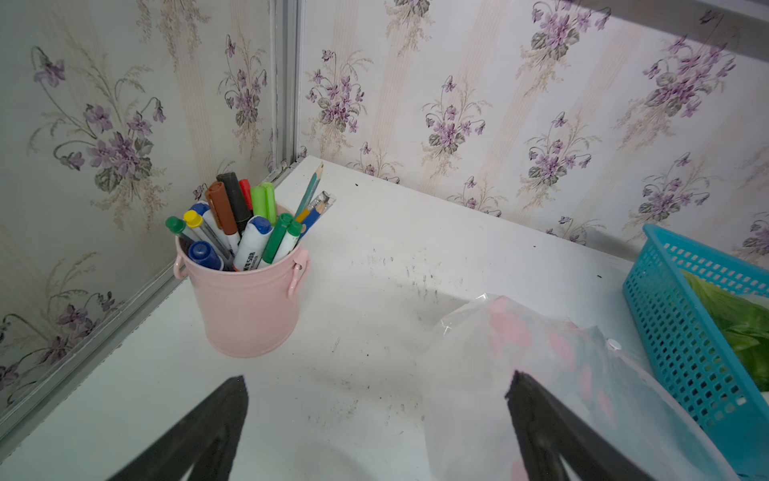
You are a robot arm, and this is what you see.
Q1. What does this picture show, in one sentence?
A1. A white tabletop against floral wallpaper holds a pink bucket of markers and pencils, a translucent plastic sheet or bag with pink spots, and a blue plastic basket, with two dark gripper fingers in the foreground.

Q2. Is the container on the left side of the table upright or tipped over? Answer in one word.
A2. Upright

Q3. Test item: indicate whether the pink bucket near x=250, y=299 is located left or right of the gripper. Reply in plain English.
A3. Relative to the end effector, the pink bucket near x=250, y=299 falls on the left.

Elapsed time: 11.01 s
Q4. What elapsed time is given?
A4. 11.01 s

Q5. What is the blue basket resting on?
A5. The blue basket is resting on the white table.

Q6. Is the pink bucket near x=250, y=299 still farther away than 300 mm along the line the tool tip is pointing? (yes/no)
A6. no

